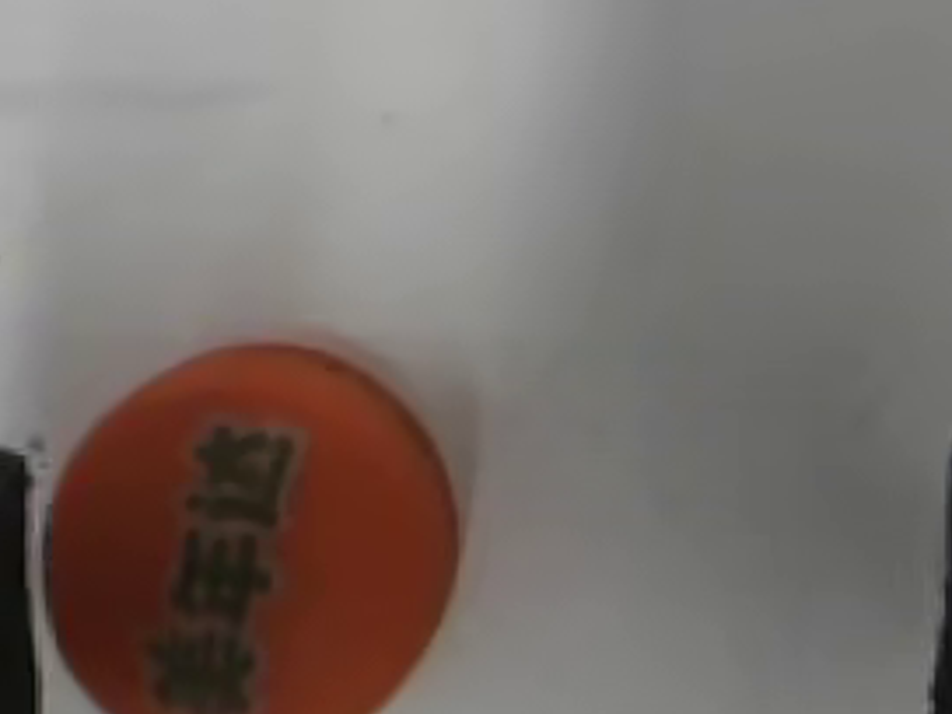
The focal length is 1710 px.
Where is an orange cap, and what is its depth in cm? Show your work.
Location: (257, 533)
Edges: (47, 554), (456, 554)
Apparent size = 456 − 47 = 409 px
Real size ≈ 2.9 cm
Depth = focal length × real size ÷ apparent size = 1710 × 2.9 ÷ 409 = 12.1 cm
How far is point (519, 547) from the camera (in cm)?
13.1
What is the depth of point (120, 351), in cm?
13.4
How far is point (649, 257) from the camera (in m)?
0.129
